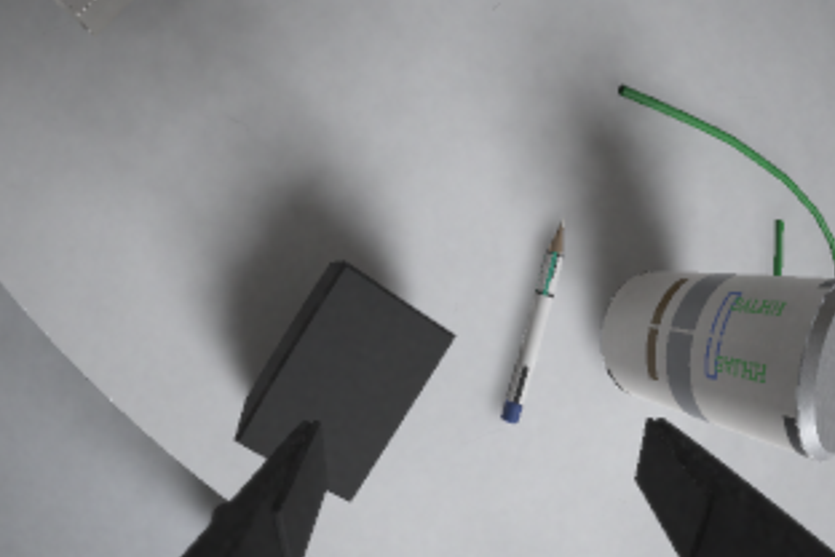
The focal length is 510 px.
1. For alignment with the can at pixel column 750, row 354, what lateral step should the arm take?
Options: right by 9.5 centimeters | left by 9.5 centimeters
right by 9.5 centimeters
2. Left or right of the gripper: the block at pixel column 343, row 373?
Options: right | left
left
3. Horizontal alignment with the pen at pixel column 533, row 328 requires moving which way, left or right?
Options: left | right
right
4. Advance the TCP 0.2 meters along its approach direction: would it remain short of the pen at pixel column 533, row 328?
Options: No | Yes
No
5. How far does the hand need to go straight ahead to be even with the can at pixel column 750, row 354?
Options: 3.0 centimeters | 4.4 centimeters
4.4 centimeters
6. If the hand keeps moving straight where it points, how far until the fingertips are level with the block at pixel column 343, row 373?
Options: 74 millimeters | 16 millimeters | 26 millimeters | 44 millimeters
44 millimeters
